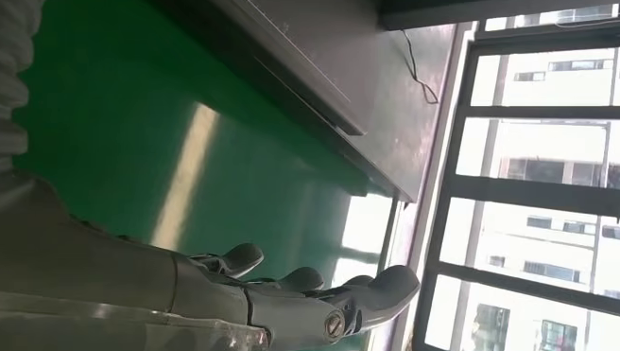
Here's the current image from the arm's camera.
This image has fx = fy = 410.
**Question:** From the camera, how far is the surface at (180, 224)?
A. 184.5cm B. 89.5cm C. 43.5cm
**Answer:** C

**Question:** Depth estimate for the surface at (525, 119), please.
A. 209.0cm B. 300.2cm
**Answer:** B

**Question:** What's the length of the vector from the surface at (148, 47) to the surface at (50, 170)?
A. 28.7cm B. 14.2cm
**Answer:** B

